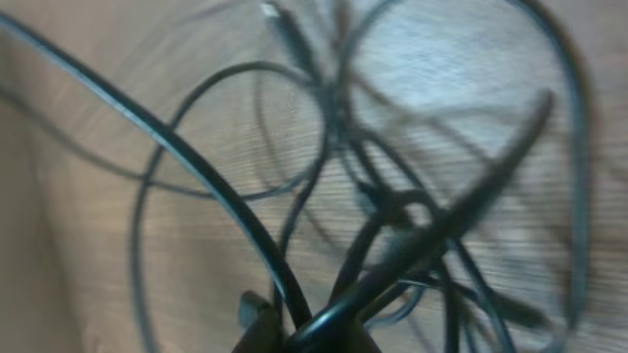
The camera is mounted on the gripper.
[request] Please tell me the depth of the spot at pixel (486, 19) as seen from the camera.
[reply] The depth is 6.3 inches.
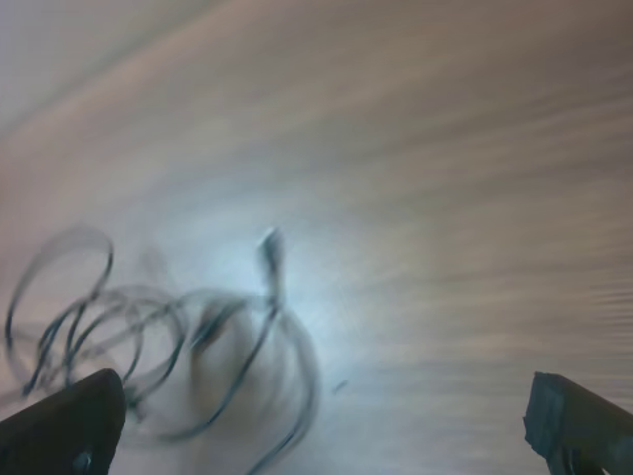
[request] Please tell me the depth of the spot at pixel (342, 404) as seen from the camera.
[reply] The depth is 12.0 inches.
